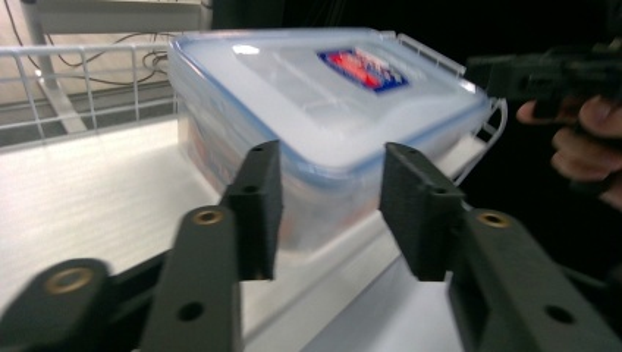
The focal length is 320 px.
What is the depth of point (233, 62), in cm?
16.3
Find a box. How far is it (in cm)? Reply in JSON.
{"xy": [333, 91], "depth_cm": 17.1}
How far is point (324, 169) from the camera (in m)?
0.12
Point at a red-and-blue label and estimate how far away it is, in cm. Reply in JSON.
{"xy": [360, 66], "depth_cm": 20.8}
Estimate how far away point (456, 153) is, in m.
0.30
